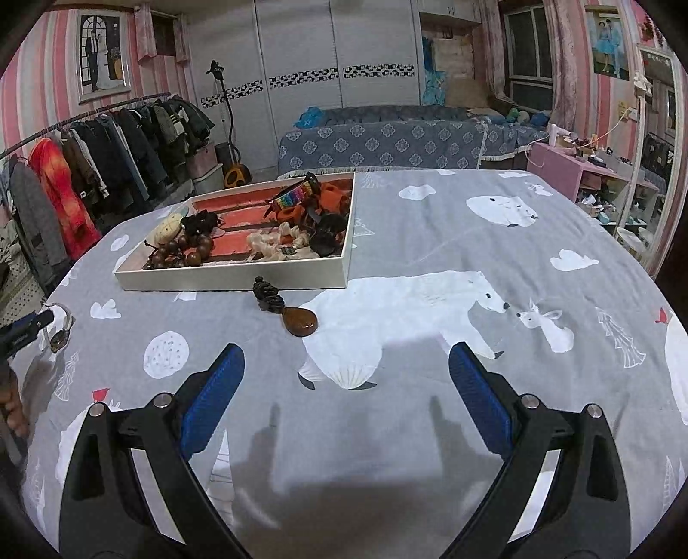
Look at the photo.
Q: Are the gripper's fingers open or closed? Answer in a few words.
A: Open, with nothing between them
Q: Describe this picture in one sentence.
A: A wide-angle view from between two gripper fingers shows a bedroom with a grey animal-print sheet in front, a box of beads and trinkets on it, and clothes hanging on a rail at the left.
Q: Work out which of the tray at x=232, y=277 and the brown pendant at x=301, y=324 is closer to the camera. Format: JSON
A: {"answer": "brown pendant"}
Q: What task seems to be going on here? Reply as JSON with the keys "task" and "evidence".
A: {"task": "sorting or tidying jewellery and trinkets", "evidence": "a box holds beaded items, and a dark item with a brown pendant lies just outside it within view of the open gripper"}
